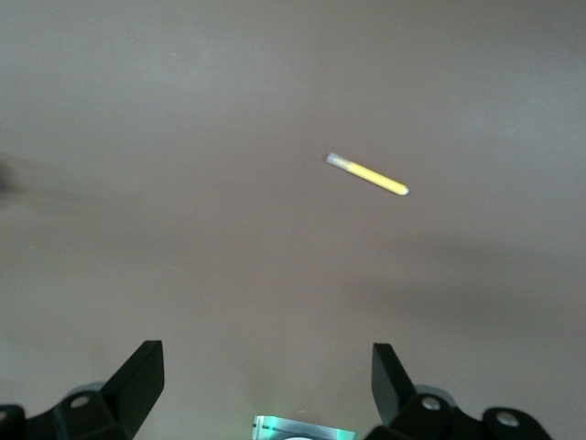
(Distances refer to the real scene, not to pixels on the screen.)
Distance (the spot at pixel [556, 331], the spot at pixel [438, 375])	20.6 cm
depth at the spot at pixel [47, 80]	56.5 cm
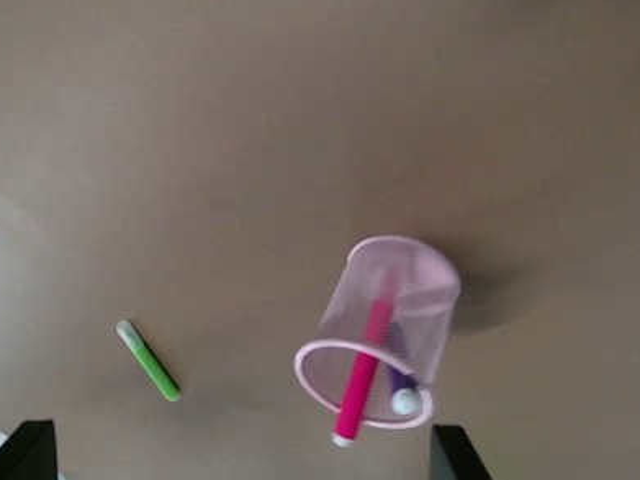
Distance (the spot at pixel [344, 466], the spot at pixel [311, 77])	49.4 cm
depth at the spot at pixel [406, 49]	33.3 cm
